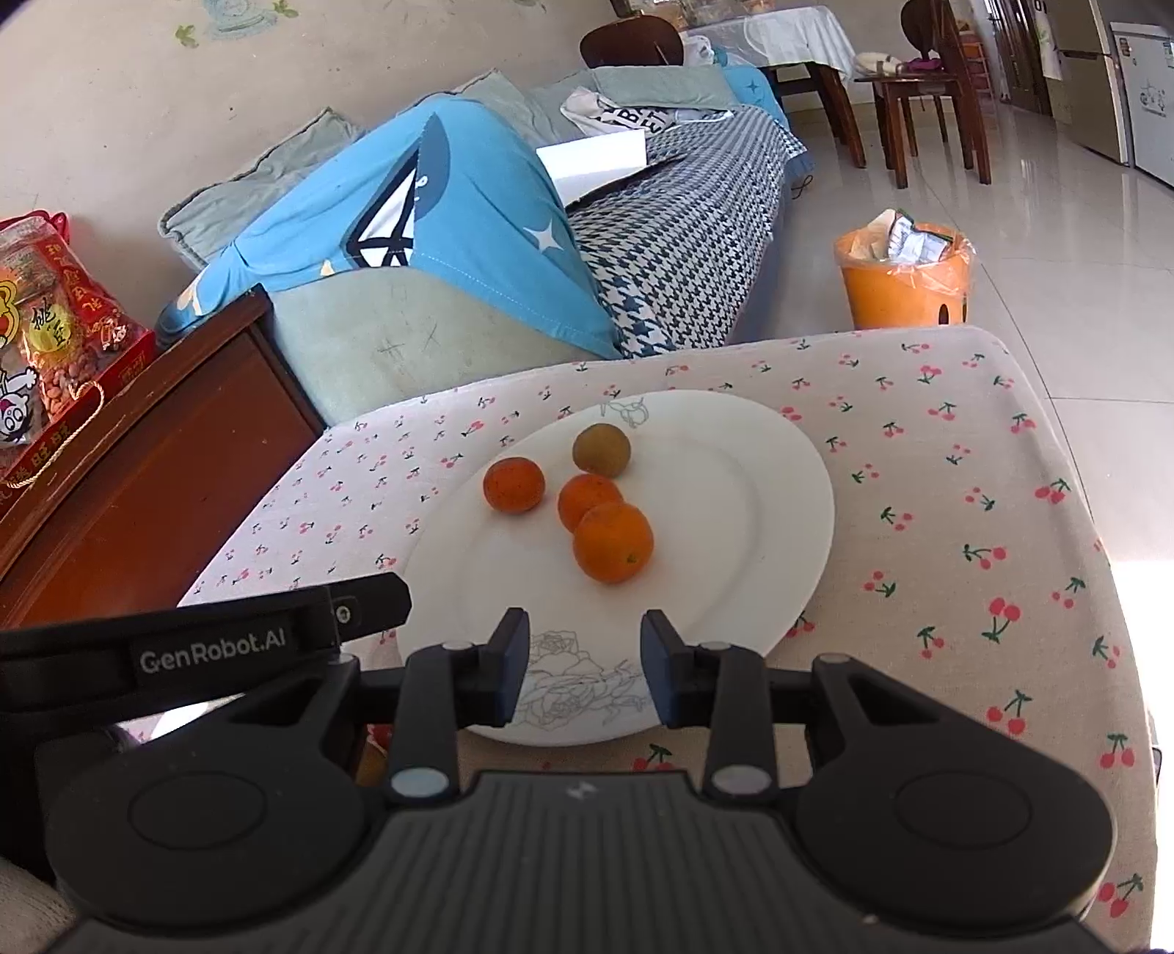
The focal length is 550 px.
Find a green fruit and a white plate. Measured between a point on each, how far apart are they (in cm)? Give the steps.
Green fruit: at (601, 452), depth ≈ 27.3 cm
White plate: at (731, 488), depth ≈ 24.0 cm
Gap in the image plane ≈ 6.0 cm
Depth gap = 27.3 - 24.0 = 3.3 cm
Straight-line distance = √(gap in the image plane² + depth gap²) = √(6.0² + 3.3²) = 6.8 cm
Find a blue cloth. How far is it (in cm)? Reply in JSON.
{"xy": [442, 190], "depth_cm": 32.0}
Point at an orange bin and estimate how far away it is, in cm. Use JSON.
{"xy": [886, 296], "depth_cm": 57.2}
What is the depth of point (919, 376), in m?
0.25
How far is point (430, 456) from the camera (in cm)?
38.8
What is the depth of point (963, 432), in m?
0.21
